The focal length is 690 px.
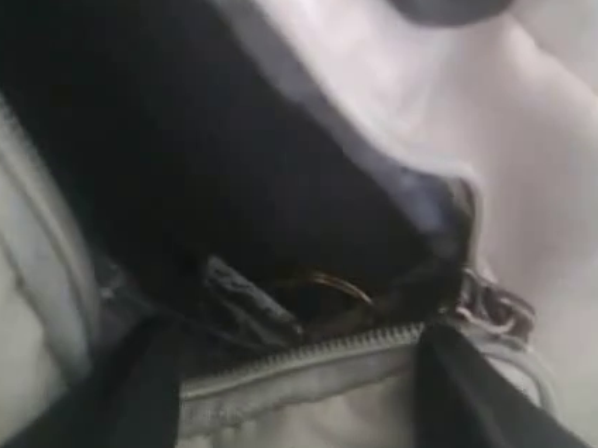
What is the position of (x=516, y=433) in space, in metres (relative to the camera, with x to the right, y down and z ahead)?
(0.026, 0.025, 0.085)

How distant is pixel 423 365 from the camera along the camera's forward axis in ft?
0.374

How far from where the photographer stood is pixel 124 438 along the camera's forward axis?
0.087 metres

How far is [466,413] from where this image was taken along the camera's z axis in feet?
0.308

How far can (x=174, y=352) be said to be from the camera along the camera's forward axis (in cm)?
11.3

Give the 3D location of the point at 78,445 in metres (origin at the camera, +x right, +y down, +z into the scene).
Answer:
(-0.025, 0.025, 0.080)

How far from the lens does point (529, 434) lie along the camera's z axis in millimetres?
85

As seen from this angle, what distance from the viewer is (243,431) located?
0.110 meters

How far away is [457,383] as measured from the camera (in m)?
0.098

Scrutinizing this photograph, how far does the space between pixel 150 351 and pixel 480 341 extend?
2.12 inches

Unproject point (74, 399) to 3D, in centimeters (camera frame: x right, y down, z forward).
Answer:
(-2.8, 2.2, 9.0)

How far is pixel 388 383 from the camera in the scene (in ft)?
0.367

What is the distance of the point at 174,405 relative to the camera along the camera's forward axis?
0.366 feet
